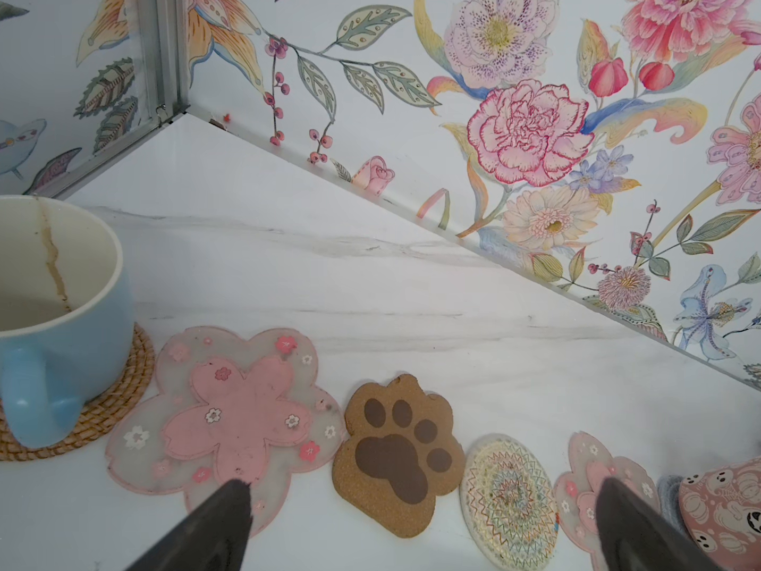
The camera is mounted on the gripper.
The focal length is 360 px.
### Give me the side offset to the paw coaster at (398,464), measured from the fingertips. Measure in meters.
0.018 m left

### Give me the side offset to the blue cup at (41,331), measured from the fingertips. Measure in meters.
0.173 m left

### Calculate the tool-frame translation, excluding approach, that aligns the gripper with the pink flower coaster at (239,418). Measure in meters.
0.139 m left, then 0.113 m down

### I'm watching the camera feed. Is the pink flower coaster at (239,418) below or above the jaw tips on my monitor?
above

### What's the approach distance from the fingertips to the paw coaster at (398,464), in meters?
0.150 m

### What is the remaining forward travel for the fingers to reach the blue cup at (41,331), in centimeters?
8.0 cm

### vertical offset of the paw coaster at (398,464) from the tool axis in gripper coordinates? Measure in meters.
0.165 m down

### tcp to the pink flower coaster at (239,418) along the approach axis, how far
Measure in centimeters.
14.7 cm

